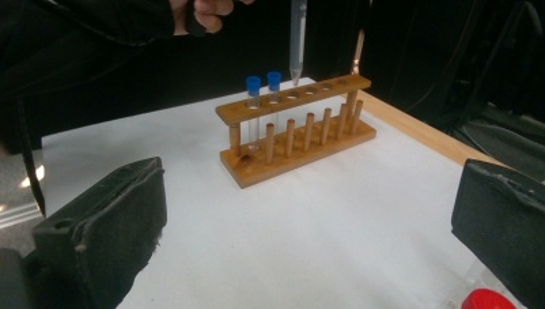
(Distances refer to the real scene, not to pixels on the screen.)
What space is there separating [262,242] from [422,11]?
136.3 cm

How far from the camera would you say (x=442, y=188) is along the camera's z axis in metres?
0.381

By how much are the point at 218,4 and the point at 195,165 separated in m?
0.204

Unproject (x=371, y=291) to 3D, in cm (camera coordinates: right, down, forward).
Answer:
(9.1, 12.5, 26.8)

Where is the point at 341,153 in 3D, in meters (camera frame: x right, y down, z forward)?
(0.103, -0.002, 0.438)

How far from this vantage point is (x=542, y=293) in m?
0.063

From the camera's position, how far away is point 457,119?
1.570 m

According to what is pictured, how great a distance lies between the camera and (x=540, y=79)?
1655 millimetres

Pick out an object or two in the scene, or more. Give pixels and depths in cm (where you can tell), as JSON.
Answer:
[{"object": "wooden rack", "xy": [296, 134]}, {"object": "tube", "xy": [299, 36], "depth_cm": 34.2}]

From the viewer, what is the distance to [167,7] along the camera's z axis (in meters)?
0.317

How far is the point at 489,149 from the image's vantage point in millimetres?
1560

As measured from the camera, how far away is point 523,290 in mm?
67

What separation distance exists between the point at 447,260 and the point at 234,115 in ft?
0.907

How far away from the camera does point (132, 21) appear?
0.309 meters

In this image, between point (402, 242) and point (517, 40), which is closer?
point (402, 242)

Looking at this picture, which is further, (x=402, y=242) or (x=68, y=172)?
(x=68, y=172)

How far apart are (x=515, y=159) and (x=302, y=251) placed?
1709 mm
